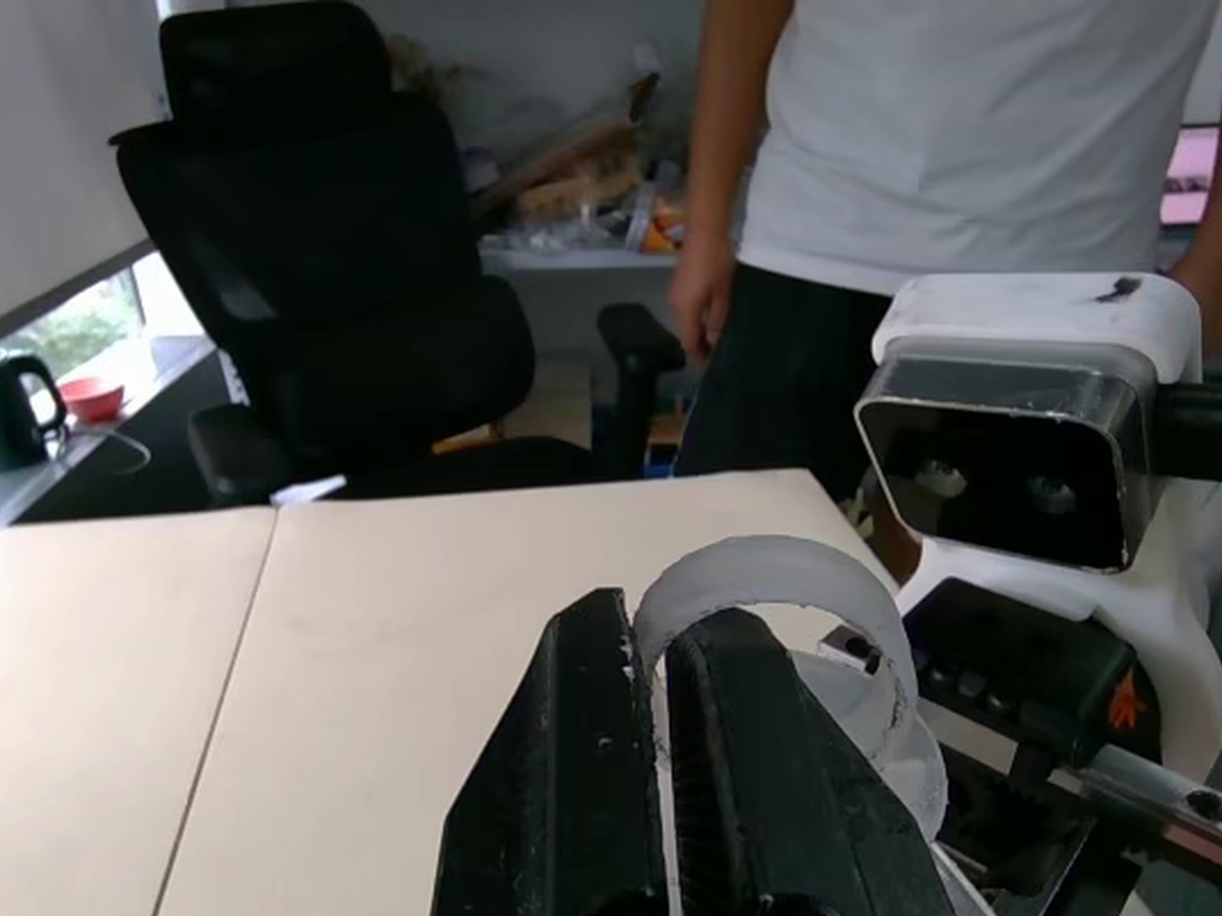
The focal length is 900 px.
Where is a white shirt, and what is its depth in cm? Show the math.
Location: (951, 135)
Edges: (761, 147), (1172, 147)
Span in pixels = 1172 - 761 = 411 px
Physical span ≈ 37.6 cm
Distance = focal length × physical span / span in pixels = 900 × 37.6 / 411 = 82.3 cm
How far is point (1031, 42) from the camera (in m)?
0.760
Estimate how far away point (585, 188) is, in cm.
142.3
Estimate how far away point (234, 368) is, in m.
1.248
